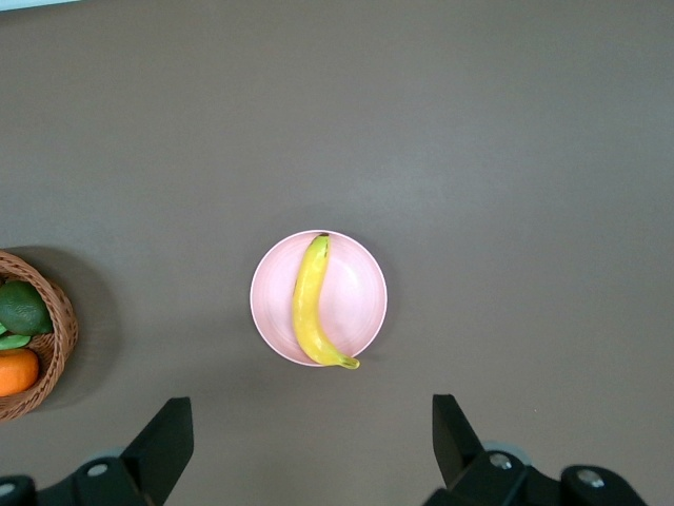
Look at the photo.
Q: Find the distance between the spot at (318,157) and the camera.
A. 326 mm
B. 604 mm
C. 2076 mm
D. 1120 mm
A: B.
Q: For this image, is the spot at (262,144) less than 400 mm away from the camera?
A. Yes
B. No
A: B.
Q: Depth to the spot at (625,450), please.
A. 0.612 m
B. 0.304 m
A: A.
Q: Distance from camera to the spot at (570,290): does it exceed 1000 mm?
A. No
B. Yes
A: A.
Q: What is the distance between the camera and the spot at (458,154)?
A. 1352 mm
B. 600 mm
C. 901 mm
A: B.
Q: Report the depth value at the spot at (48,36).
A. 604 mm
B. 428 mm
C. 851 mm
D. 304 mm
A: A.
